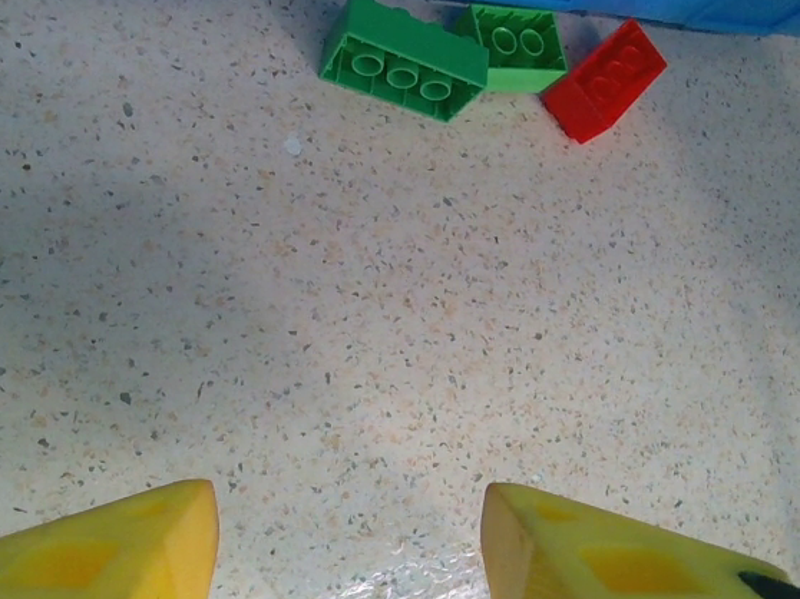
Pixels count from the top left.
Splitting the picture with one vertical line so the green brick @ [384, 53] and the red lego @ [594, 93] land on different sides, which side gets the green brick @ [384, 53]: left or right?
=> Left.
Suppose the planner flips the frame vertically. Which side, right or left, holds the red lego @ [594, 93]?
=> Right.
